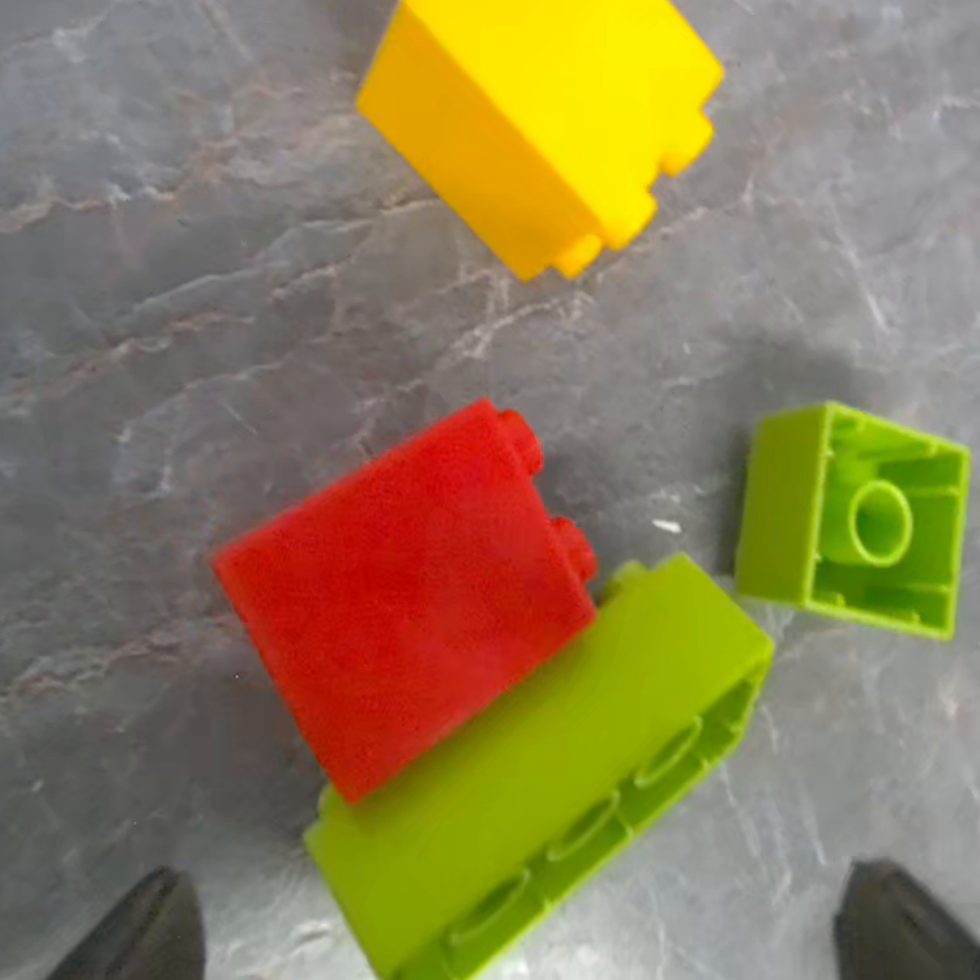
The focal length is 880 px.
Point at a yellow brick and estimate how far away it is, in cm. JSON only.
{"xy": [544, 77], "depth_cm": 11.9}
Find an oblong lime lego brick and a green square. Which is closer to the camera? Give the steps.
Oblong lime lego brick: at (518, 805), depth ≈ 10.9 cm
Green square: at (857, 490), depth ≈ 14.6 cm
Comparison: 10.9 < 14.6
Closer to the camera: oblong lime lego brick
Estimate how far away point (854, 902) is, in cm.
9.4
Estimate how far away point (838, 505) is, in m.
0.15
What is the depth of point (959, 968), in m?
0.07
